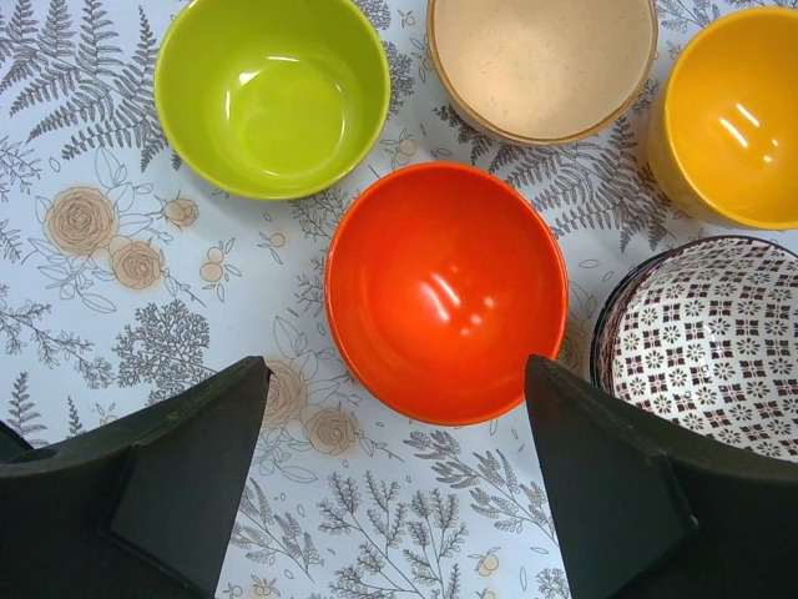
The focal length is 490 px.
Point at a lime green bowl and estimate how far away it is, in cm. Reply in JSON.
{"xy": [272, 87], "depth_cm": 27.6}
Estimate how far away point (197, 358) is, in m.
0.279
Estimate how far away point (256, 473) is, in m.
0.278
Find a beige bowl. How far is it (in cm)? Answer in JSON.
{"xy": [536, 71], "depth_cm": 28.3}
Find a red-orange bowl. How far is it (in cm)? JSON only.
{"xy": [447, 280], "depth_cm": 24.6}
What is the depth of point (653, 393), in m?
0.262
